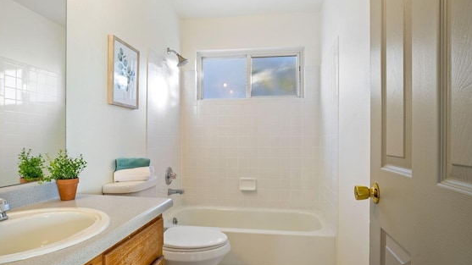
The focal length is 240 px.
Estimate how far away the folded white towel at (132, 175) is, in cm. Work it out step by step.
Endpoints: (113, 176), (151, 173)
Real span ≈ 24.8 cm
Apparent span = √((151 − 113)² + (176 − 173)²) = 38 px
Depth = focal length × real span ÷ apparent span = 240 × 24.8 ÷ 38 = 156.6 cm
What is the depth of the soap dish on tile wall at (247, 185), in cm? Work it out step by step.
Endpoints: (239, 184), (256, 184)
Real span ≈ 19.2 cm
Apparent span = 256 − 239 = 17 px
Depth = focal length × real span ÷ apparent span = 240 × 19.2 ÷ 17 = 271.1 cm
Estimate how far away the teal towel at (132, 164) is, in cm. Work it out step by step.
Endpoints: (114, 164), (150, 160)
Real span ≈ 24.1 cm
Apparent span = √((150 − 114)² + (164 − 160)²) = 36 px
Depth = focal length × real span ÷ apparent span = 240 × 24.1 ÷ 36 = 160.7 cm
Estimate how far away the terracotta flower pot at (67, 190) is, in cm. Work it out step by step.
Endpoints: (55, 182), (79, 182)
Real span ≈ 10.6 cm
Apparent span = 79 − 55 = 24 px
Depth = focal length × real span ÷ apparent span = 240 × 10.6 ÷ 24 = 106.0 cm
